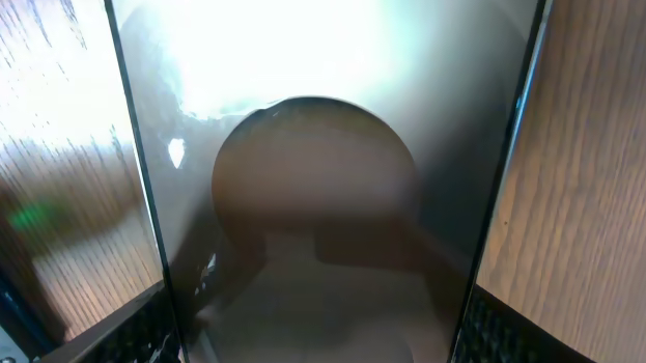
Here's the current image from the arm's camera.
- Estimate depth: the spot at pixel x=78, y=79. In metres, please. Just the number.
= 0.211
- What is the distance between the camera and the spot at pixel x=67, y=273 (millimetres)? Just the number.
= 271
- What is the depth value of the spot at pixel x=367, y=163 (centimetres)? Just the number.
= 7.6
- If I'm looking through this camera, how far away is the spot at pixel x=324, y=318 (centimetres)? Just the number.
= 8.8
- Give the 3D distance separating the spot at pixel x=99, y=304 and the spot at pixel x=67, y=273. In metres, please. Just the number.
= 0.037
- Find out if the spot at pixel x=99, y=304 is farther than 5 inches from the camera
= yep
